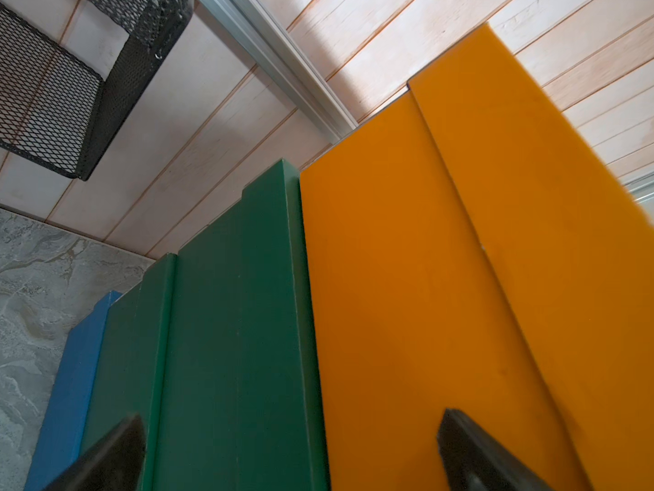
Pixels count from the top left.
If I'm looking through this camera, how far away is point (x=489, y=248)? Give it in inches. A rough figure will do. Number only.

4

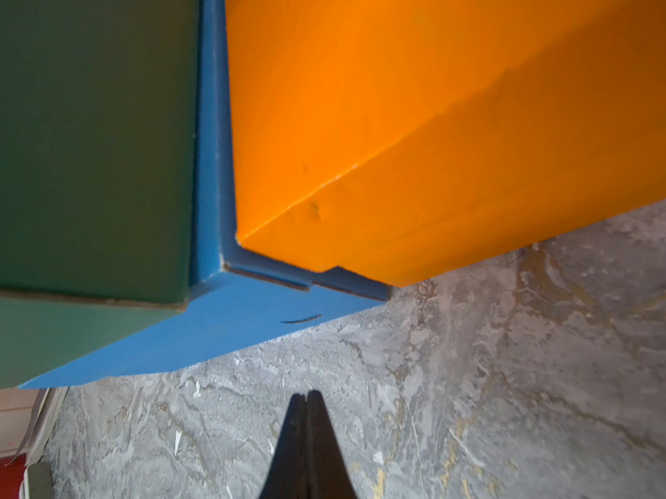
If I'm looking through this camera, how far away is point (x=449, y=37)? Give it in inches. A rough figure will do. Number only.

2

